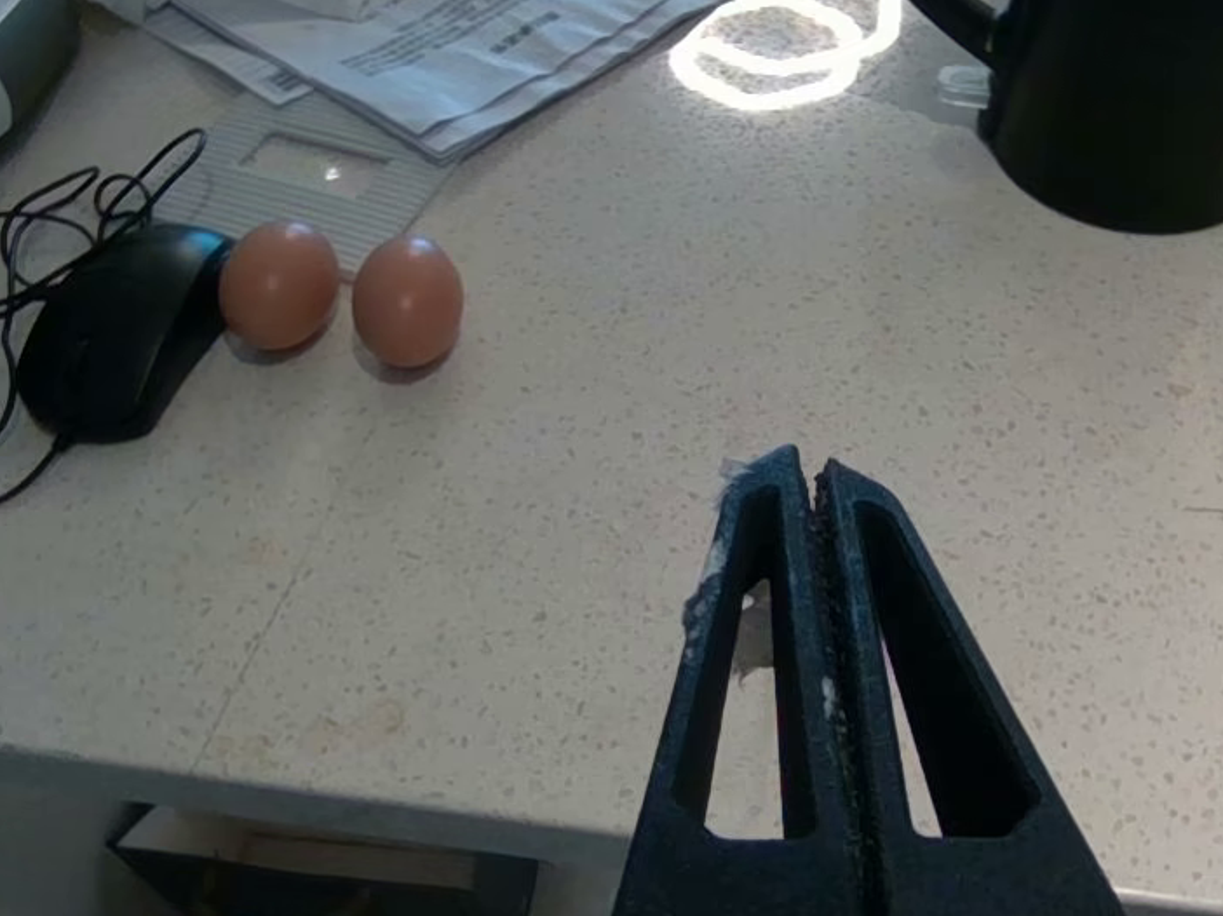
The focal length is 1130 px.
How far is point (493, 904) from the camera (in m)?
1.078
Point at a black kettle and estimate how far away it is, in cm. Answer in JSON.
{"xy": [1148, 49], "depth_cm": 45.3}
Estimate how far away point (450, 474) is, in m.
0.440
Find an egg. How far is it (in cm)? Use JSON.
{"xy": [405, 279], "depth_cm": 44.9}
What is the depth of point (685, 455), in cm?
44.3
